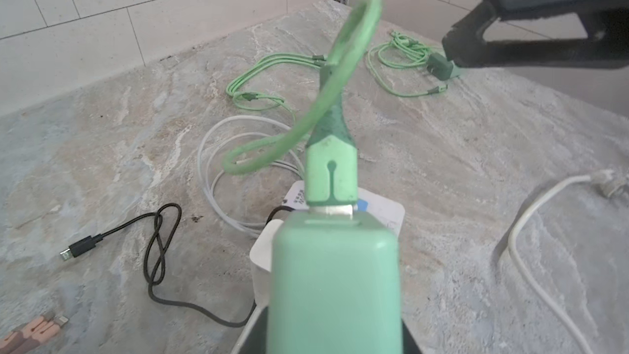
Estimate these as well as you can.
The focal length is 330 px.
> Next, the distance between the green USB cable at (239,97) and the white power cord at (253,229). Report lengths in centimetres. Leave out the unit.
20
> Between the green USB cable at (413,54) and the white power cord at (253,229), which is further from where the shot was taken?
green USB cable
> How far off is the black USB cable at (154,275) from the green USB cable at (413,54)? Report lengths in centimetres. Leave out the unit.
47
